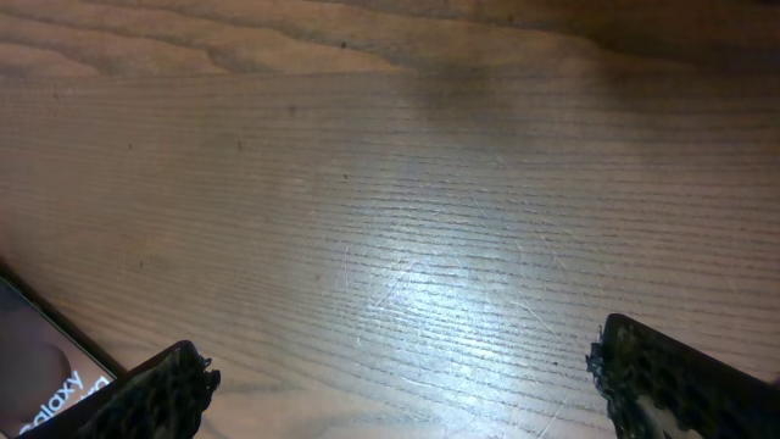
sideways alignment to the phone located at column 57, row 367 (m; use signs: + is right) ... -0.256
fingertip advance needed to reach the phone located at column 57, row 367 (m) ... 0.155
